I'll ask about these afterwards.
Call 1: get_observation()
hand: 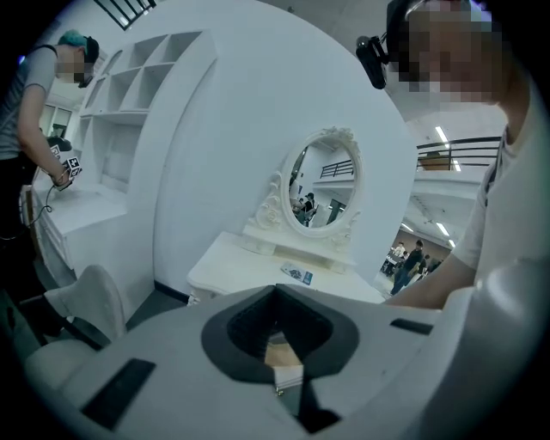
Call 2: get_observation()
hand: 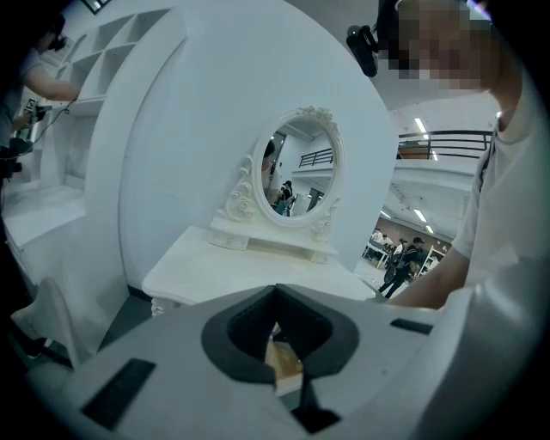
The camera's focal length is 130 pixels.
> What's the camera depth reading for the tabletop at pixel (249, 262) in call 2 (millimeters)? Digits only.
517
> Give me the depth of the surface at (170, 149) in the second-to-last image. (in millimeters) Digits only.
629
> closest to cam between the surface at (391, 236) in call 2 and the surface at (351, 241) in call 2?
surface at (351, 241) in call 2
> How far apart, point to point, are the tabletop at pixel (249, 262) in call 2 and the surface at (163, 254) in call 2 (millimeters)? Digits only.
588
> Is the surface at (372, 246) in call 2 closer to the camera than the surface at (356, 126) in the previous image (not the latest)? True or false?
False
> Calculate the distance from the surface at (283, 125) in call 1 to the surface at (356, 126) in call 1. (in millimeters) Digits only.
506
